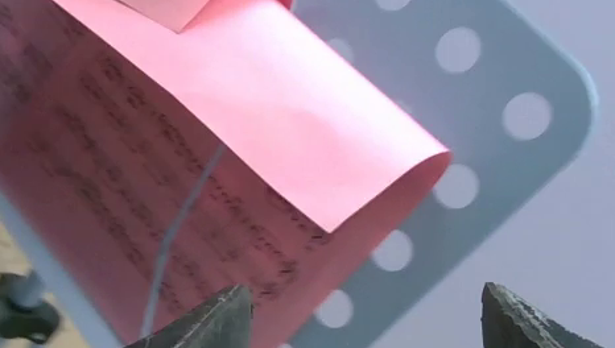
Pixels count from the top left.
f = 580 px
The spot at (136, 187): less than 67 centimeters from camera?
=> Yes.
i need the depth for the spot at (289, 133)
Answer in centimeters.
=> ~20.0 centimeters.
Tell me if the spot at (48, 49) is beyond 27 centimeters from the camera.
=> Yes.
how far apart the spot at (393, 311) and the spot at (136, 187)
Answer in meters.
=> ~0.162 meters.
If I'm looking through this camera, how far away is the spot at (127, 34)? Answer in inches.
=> ~8.8 inches.
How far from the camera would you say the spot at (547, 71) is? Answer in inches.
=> ~9.3 inches.
